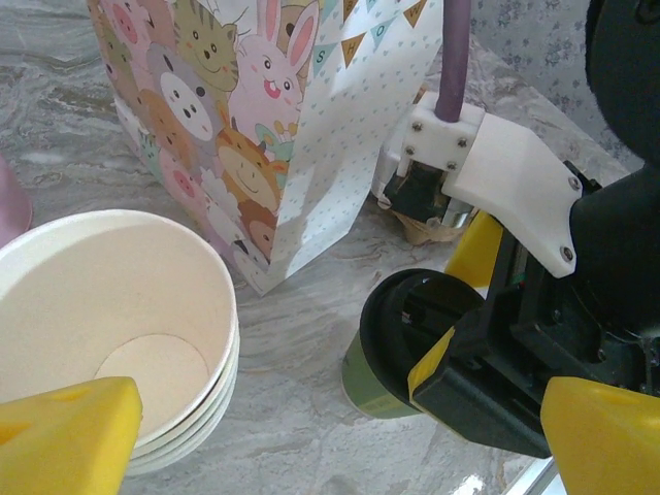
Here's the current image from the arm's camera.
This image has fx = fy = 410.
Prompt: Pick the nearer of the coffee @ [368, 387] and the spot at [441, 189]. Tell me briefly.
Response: The spot at [441, 189].

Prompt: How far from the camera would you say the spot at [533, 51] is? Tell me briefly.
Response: 70.2 centimeters.

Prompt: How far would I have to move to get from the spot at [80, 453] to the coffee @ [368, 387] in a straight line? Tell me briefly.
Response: Estimated: 20.0 centimeters.

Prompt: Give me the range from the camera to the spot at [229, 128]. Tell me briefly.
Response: Maybe 22.9 centimeters.

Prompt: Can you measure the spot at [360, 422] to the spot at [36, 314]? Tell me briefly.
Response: Roughly 23.3 centimeters.

